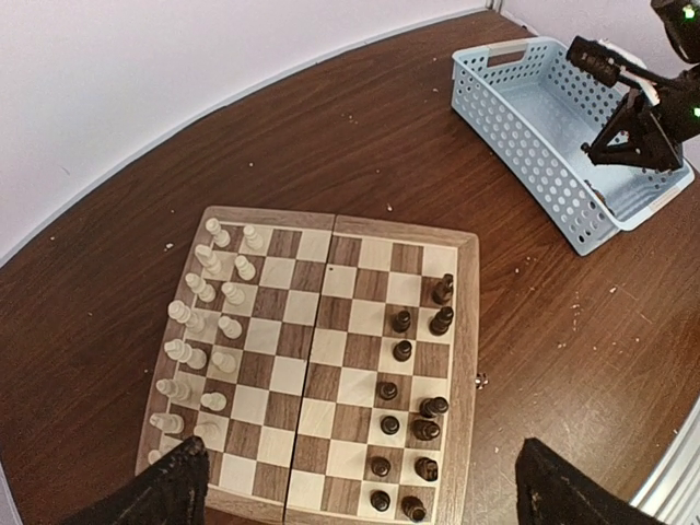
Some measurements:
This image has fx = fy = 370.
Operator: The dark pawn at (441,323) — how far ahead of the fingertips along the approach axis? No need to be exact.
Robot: about 18 centimetres
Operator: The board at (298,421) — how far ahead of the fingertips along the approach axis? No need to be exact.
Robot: about 14 centimetres
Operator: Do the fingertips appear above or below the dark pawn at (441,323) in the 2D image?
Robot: below
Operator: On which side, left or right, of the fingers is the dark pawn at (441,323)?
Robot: right
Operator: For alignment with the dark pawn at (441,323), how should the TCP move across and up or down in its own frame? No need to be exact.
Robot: right by 6 centimetres; down by 7 centimetres
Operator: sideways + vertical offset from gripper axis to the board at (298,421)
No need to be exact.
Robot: left by 5 centimetres; down by 14 centimetres
